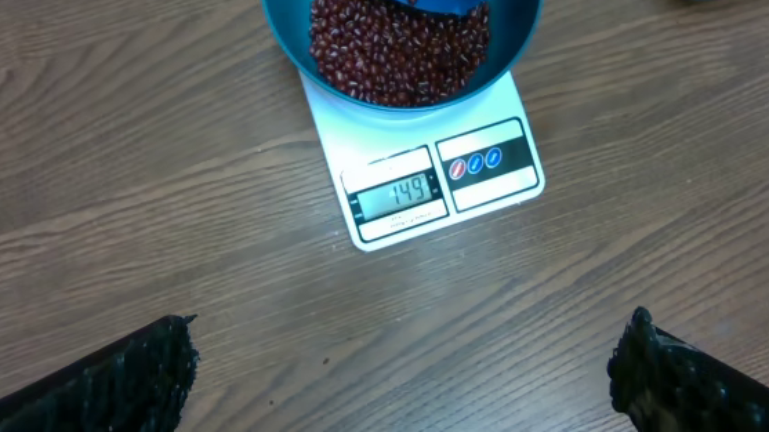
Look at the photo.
Prompt: Which side would I find the white scale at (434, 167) on relative to my fingers, left or right? Answer in a sentence.
Response: The answer is right.

Prompt: Does the ray from the fingers go within 3.6 cm of the display at (403, 192)? True or false?
Response: False.

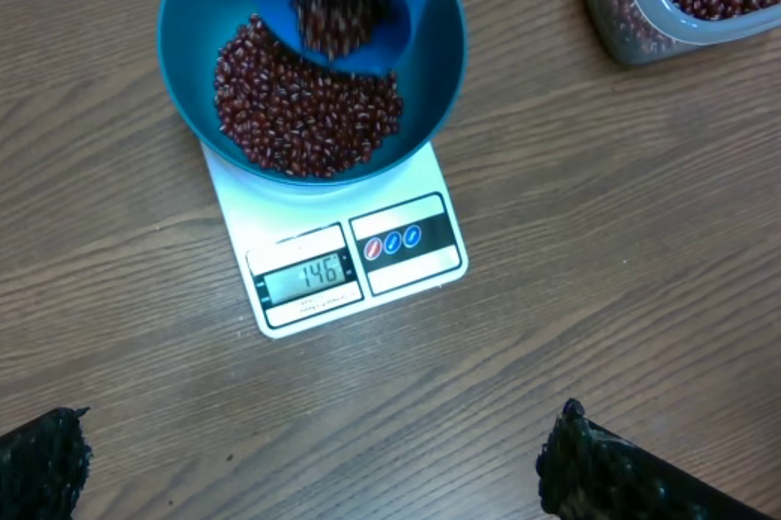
Prompt: Which side would I find the blue bowl at (200, 17) on relative to my fingers, left or right? Answer in a sentence.
Response: The answer is left.

Prompt: Does the ray from the fingers go within 3 cm of the small blue scoop? True or false?
Response: False.

